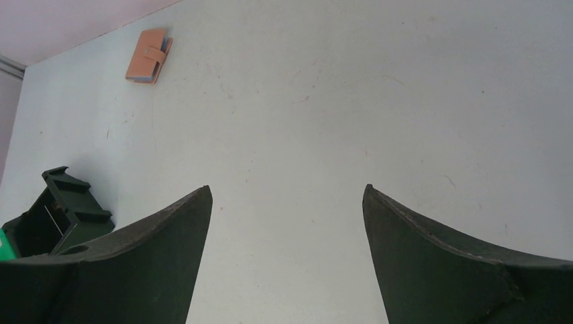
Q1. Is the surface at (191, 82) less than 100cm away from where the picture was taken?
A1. Yes

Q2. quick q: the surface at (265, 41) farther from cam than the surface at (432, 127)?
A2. Yes

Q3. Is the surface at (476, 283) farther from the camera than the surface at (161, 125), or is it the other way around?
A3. The surface at (161, 125) is farther.

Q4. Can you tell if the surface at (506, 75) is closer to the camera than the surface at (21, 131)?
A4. Yes

